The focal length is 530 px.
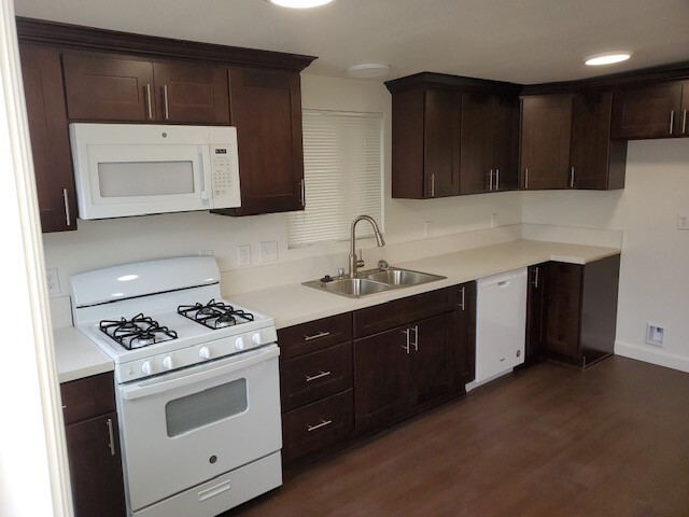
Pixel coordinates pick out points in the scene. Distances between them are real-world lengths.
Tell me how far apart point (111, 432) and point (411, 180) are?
2.39 metres

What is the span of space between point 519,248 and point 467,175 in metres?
0.92

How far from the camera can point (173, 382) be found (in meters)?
2.08

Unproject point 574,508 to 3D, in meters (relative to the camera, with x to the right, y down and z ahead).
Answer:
(1.04, 1.13, 2.38)

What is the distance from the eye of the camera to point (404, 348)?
3.08 metres

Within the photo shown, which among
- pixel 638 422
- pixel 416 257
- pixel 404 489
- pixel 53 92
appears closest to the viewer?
pixel 53 92

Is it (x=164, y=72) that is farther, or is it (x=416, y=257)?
(x=416, y=257)

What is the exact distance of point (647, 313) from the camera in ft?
13.2

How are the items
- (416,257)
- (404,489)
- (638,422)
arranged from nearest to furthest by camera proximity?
(404,489) < (638,422) < (416,257)

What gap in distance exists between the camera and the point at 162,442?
2.11 metres

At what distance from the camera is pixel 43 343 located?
0.77 metres

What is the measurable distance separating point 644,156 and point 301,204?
2.68m

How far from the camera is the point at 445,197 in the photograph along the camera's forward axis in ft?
12.9

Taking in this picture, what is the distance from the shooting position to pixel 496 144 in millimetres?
3967

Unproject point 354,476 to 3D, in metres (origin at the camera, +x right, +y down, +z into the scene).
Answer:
(0.05, 1.10, 2.67)

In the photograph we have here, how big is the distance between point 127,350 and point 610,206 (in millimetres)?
3697

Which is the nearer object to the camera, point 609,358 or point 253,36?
point 253,36

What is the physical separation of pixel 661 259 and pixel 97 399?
3.85m

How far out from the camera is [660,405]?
11.0 feet

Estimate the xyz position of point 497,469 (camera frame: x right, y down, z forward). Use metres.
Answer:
(0.79, 1.08, 2.70)

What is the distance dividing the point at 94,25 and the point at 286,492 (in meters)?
2.23

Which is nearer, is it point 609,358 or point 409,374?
point 409,374

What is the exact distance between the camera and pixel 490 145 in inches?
154
